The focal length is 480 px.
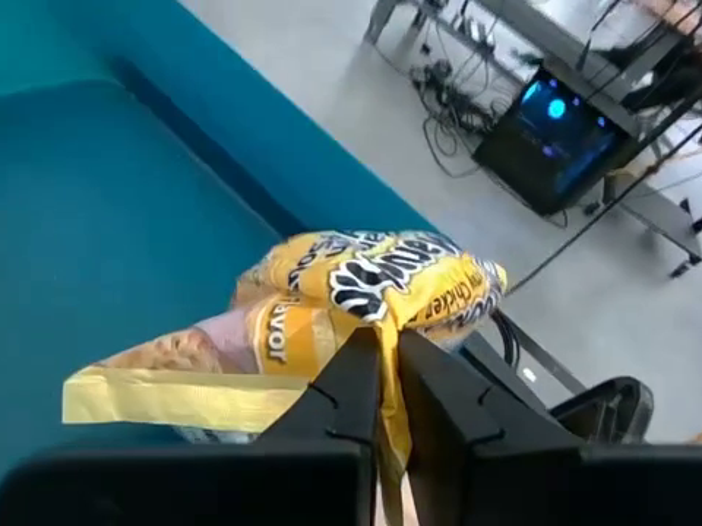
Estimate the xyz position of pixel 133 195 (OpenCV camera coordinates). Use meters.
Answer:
(-0.109, -0.034, 0.235)

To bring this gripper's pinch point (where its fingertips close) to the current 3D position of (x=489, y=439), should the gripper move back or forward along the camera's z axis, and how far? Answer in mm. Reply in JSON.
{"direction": "back", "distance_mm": 50}

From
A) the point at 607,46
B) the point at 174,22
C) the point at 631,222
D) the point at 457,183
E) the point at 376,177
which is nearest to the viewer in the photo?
the point at 376,177

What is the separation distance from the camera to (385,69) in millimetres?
2413

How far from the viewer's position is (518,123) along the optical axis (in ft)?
7.03

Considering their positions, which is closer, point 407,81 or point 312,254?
point 312,254

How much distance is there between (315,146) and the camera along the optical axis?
8.88 inches

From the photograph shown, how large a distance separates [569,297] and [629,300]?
15.01 inches

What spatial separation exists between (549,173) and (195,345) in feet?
7.37

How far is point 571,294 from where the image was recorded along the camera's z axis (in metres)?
1.89

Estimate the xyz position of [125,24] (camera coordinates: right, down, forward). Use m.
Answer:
(-0.121, -0.128, 0.248)

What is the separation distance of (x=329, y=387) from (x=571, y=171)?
226.9cm

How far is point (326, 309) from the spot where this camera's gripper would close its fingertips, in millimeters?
17

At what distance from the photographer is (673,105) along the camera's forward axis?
228.7 centimetres

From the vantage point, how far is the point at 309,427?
6.2cm

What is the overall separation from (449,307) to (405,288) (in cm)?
1.7

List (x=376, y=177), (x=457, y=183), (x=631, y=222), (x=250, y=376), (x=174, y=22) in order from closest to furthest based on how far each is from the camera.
(x=250, y=376), (x=376, y=177), (x=174, y=22), (x=457, y=183), (x=631, y=222)

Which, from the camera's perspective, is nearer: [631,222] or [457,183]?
[457,183]

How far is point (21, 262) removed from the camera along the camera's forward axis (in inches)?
7.46

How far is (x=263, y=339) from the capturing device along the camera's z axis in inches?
4.73

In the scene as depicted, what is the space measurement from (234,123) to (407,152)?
6.060 feet

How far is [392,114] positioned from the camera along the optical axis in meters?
2.17

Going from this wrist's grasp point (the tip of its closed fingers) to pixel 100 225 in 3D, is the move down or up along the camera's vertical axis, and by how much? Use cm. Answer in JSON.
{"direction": "up", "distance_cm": 3.6}

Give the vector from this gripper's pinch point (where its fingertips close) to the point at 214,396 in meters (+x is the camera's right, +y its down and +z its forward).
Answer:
(-0.044, 0.016, 0.015)

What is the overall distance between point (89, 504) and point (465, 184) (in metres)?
2.13

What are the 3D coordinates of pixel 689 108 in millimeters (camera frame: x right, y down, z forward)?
(1540, -703, 2191)
